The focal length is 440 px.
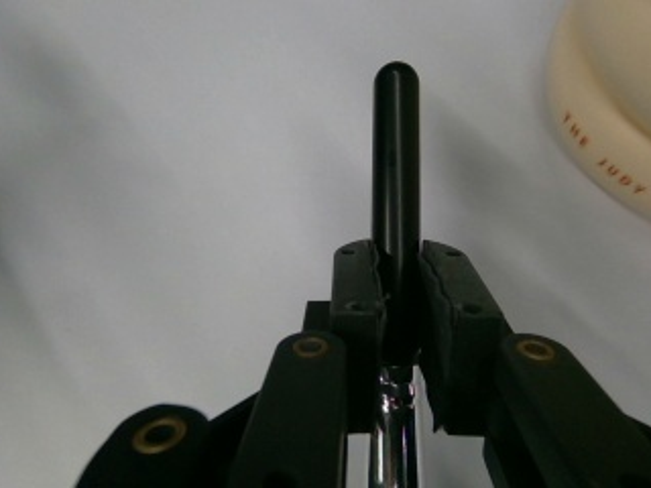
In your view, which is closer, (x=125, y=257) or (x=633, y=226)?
(x=633, y=226)

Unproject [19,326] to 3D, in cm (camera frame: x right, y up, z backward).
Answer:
(-12.1, -3.3, -18.2)

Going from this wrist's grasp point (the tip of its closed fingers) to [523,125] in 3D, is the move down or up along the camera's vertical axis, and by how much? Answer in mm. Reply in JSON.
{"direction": "up", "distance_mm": 49}

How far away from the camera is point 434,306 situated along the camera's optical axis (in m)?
0.078

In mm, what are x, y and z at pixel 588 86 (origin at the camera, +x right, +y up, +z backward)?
(73, 44, -117)

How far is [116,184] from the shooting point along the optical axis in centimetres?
18.9

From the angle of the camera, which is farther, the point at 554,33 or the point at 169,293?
the point at 169,293

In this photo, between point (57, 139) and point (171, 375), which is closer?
point (171, 375)

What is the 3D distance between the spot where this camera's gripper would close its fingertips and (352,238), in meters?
0.046

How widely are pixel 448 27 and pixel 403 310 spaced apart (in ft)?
0.438

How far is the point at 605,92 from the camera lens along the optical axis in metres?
0.111

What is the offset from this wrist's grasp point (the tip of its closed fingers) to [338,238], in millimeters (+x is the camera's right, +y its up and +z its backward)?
(-11, 8, -46)

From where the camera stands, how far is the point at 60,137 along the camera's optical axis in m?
0.204

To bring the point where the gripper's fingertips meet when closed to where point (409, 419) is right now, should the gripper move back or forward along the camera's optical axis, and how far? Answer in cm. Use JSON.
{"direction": "back", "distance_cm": 2.9}

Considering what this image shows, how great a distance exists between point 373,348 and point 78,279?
0.497 feet

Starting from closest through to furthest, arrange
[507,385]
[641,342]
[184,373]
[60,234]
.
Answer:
[507,385], [641,342], [184,373], [60,234]

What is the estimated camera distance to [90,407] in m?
0.164

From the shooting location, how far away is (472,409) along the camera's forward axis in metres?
0.071

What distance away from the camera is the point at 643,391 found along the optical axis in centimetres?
12.1

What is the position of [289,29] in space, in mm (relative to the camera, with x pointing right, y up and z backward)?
(-15, 92, -190)

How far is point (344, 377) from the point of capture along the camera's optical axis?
63 mm

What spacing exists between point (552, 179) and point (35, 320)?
20.1 cm

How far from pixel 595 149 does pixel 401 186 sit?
0.072m

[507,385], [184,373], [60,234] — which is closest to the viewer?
[507,385]

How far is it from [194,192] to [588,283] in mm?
145

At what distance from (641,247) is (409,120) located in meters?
0.095

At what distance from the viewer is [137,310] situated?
0.170m
